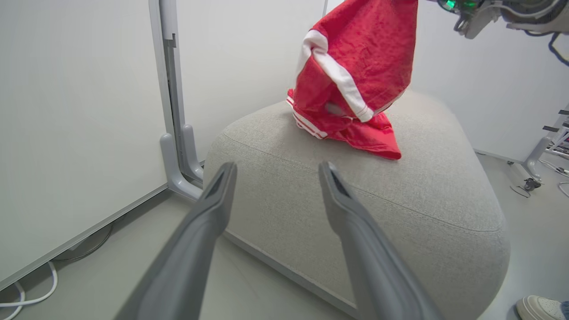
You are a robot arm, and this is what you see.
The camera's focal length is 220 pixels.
Does the surface at [81, 25] lie farther from the camera than the surface at [467, 278]? Write 1 for yes and 0 for no. -> 1
Tell me the distance between the camera and the surface at [86, 244]. Use m. -> approximately 0.535 m
From this vantage point, how far off is the surface at [482, 144], in m? -> approximately 1.121 m
Report the depth value at the surface at [376, 207]. Use m. -> approximately 0.314 m
